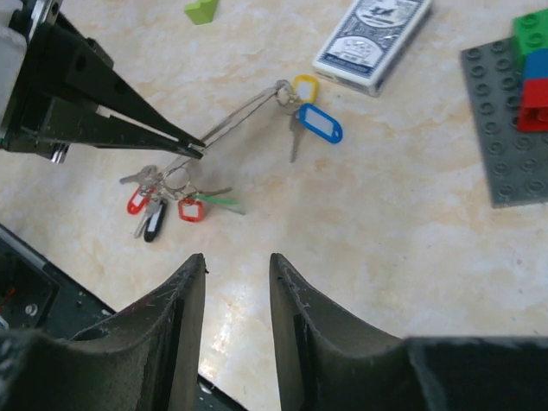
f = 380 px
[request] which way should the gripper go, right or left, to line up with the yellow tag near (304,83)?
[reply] Right.
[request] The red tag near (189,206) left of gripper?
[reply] Yes.
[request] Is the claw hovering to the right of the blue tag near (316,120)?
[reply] No.
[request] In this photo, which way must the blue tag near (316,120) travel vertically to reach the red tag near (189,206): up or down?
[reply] Down.
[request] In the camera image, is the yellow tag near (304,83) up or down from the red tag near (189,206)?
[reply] Up.
